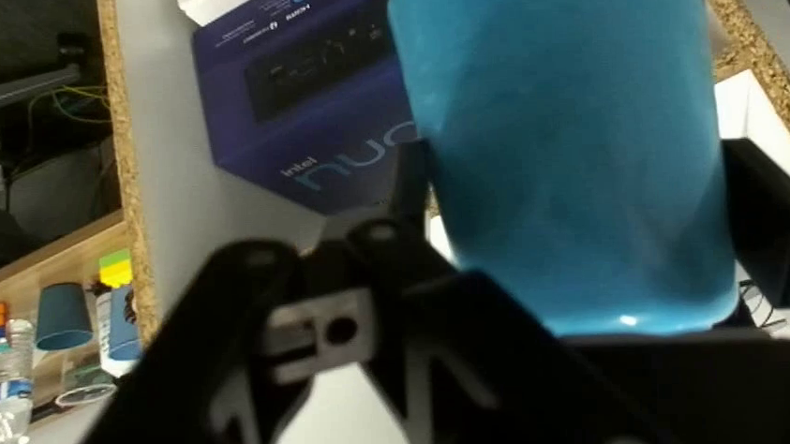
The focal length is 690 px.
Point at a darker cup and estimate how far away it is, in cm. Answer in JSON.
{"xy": [62, 318], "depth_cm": 100.5}
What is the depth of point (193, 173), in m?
0.402
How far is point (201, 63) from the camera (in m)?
0.455
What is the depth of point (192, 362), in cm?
8.7
